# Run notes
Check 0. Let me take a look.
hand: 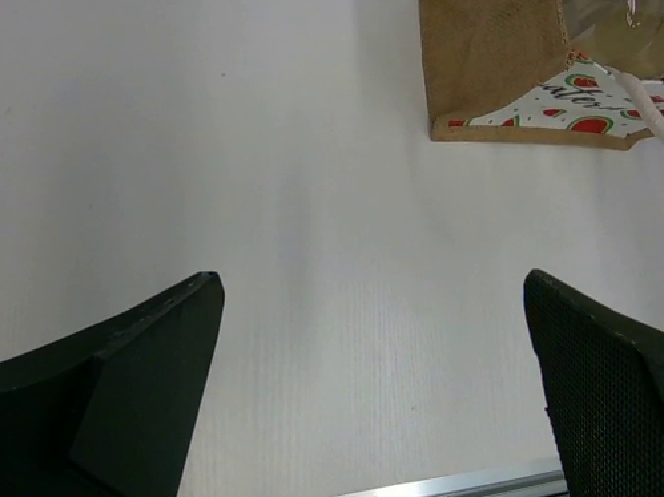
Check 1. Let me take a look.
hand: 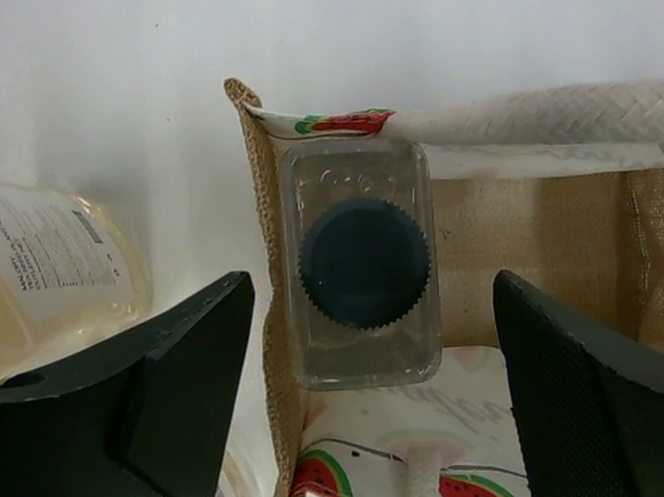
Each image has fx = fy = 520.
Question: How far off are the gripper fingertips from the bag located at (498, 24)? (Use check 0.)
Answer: It measures 26.5 cm.

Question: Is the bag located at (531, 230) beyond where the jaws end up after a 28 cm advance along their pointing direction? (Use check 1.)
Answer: no

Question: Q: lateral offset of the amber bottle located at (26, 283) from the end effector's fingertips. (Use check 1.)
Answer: 12.7 cm to the left to line up with the amber bottle located at (26, 283).

